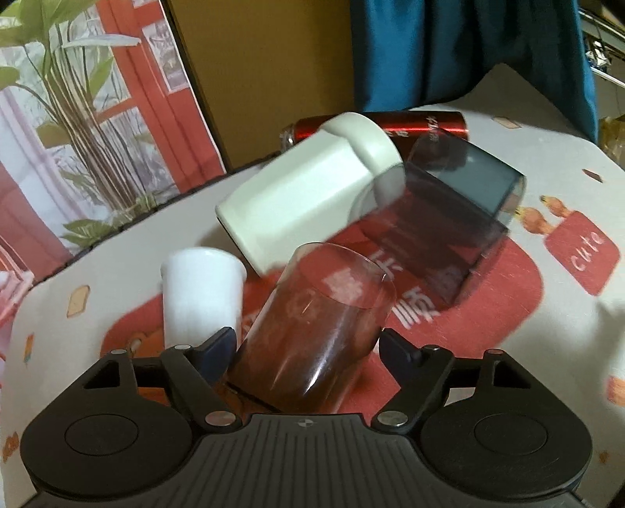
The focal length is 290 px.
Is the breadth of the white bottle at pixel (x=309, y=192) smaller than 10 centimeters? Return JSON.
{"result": true}
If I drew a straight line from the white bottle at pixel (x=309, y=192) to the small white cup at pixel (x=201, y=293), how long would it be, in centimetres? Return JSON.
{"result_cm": 9.5}
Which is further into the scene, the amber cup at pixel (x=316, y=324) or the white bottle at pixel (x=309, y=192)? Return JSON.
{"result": "white bottle"}
